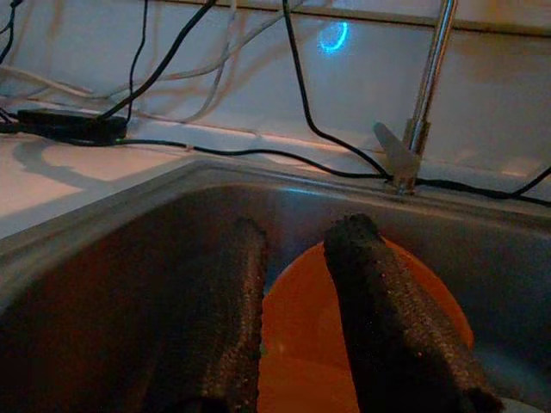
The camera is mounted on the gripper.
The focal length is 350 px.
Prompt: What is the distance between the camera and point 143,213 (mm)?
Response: approximately 285mm

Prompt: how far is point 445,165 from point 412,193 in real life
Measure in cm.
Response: approximately 8.4cm

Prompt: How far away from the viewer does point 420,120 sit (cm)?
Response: approximately 40.0cm

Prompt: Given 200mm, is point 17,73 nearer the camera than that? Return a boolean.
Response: false

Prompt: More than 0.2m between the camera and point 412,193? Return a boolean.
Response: true

